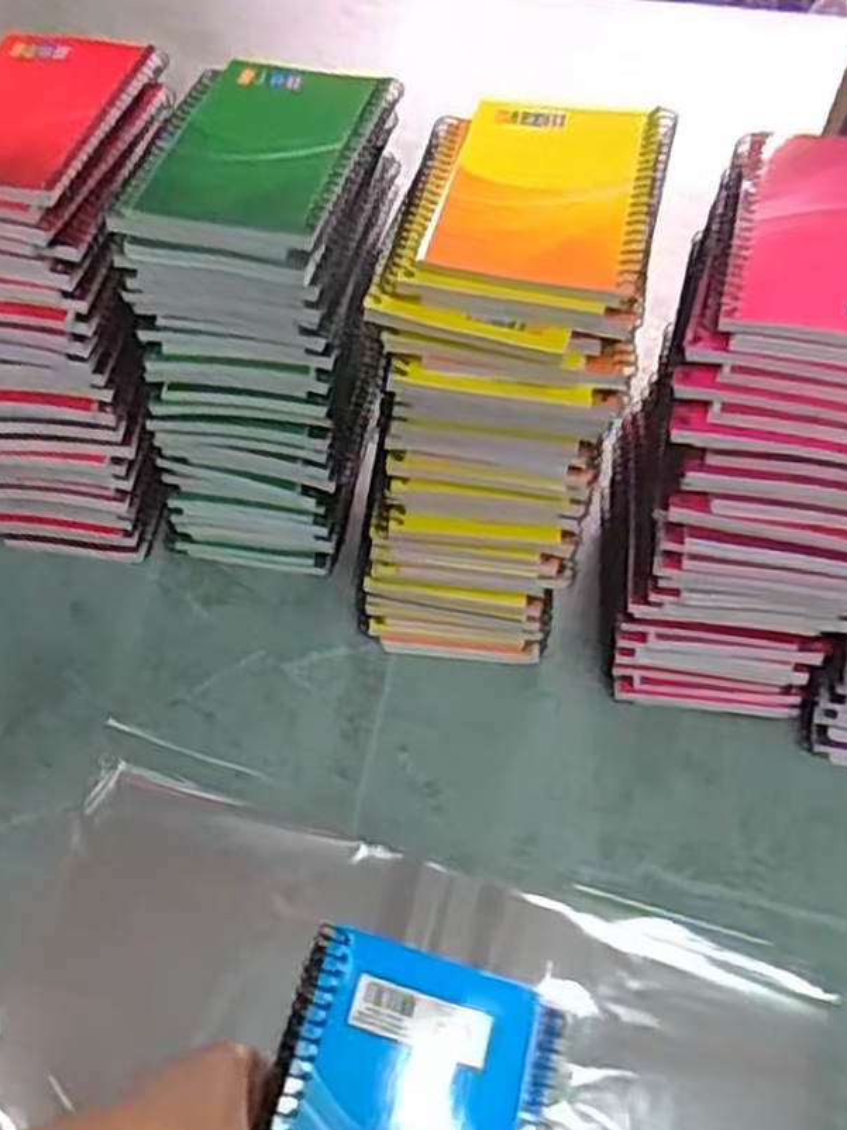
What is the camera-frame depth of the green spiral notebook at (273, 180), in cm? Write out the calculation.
Opposite edges: (110, 228), (400, 85)
Actual size across the line of sight ≈ 14.5 cm
Apparent size = √((400 - 110)² + (228 - 85)²) = 323 px
Focal length ≈ 1070 px
Depth = focal length · actual size / apparent size = 1070 · 14.5 / 323 = 48.0 cm
